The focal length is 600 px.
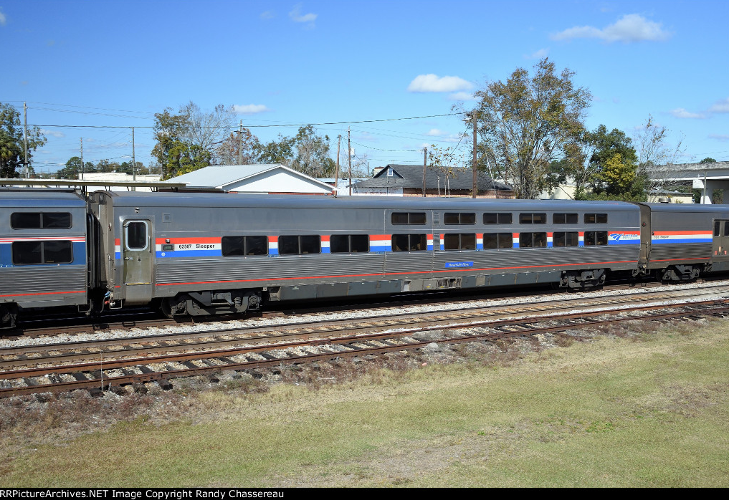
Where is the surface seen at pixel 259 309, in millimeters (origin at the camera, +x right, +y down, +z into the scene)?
(-3312, 1872, 19110)

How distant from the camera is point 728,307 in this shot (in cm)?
2088

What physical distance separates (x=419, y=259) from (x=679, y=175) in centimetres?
5732

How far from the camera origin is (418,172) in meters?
75.5

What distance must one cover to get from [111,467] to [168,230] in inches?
375

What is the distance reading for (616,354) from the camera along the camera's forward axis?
581 inches

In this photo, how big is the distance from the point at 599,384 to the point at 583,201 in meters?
14.1

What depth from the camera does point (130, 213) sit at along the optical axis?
16.3 m

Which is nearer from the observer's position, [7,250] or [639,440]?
[639,440]

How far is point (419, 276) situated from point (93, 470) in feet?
45.8

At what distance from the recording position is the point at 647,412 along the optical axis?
34.8 feet

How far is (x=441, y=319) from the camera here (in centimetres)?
1875

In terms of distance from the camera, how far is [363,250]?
19.6 m

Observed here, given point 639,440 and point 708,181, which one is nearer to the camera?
point 639,440

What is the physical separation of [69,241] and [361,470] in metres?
11.4

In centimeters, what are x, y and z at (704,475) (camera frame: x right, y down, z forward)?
(441, 293, 784)

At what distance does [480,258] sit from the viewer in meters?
21.8

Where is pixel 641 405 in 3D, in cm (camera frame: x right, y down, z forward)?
(505, 283, 1101)

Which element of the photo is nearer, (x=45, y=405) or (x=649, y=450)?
(x=649, y=450)

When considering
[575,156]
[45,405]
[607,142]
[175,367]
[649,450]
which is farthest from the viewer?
[607,142]

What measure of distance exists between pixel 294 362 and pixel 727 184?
68848 millimetres

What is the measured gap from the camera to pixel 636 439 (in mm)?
9246

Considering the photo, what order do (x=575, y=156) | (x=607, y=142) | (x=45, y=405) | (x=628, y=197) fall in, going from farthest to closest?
(x=607, y=142) > (x=628, y=197) > (x=575, y=156) > (x=45, y=405)
